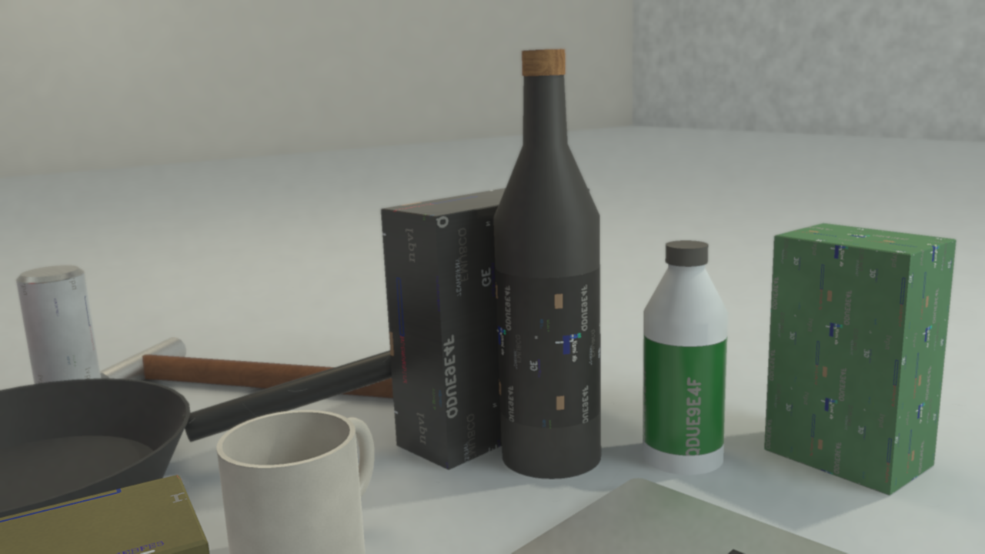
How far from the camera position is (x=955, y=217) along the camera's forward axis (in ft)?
5.025

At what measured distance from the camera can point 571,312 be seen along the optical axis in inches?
22.53

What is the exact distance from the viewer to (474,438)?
632 millimetres

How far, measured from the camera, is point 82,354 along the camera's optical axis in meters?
0.724

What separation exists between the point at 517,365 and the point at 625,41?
3.917m

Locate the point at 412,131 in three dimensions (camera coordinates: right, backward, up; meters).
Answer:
(-0.358, -3.685, 0.645)

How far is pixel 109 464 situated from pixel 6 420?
11.7 cm

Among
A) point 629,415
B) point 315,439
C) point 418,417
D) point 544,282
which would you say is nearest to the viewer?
point 315,439

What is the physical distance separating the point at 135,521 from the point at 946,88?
10.902ft

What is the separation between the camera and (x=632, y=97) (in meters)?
4.326

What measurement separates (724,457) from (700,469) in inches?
1.38

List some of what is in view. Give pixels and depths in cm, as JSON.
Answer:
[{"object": "box", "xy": [858, 351], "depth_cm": 55.8}, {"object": "bottle", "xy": [684, 365], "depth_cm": 57.9}]

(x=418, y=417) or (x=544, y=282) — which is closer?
(x=544, y=282)

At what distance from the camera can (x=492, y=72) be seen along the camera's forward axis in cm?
385.2

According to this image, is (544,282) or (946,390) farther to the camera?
(946,390)

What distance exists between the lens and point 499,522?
544mm

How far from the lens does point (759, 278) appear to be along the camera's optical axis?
1.145 meters

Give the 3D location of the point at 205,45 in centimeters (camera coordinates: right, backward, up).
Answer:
(-109.4, -315.5, 88.3)
